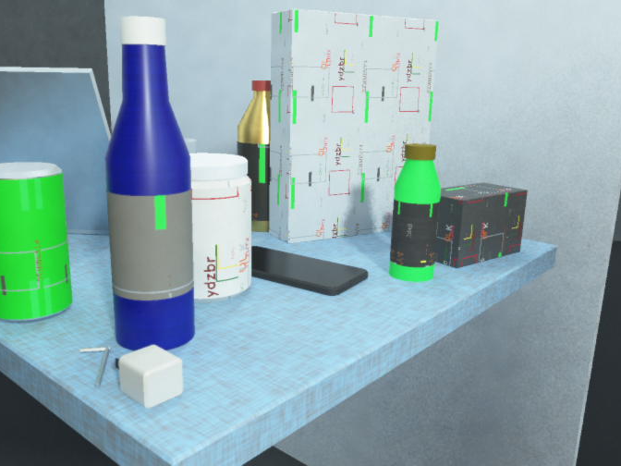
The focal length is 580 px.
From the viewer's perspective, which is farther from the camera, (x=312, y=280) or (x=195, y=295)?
(x=312, y=280)

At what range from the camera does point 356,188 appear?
0.740 meters

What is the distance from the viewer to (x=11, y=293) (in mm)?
447

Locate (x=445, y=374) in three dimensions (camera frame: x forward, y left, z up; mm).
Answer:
(1136, -261, -274)

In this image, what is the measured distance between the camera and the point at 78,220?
0.710 m

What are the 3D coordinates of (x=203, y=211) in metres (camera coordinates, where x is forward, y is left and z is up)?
(0.488, 0.090, 0.018)

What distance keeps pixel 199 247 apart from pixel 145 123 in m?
0.140

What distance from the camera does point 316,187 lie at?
2.332 feet

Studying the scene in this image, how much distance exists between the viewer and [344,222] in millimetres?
743

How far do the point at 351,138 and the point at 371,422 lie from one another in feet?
2.536

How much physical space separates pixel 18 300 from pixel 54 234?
0.058 metres

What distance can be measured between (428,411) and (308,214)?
645 millimetres

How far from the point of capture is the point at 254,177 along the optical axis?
746mm

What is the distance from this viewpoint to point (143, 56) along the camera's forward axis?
1.251ft

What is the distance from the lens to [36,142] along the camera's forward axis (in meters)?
0.630

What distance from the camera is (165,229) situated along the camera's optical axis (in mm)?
400

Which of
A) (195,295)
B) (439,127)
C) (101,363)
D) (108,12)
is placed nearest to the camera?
(101,363)

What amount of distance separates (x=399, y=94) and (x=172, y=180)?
1.395 ft

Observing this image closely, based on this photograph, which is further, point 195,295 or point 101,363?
point 195,295

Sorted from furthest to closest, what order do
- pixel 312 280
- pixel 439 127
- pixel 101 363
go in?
pixel 439 127 → pixel 312 280 → pixel 101 363

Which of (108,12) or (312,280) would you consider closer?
(312,280)

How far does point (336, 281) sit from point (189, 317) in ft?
0.555

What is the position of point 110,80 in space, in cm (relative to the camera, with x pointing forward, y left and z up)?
(169.6, 59.1, 44.9)
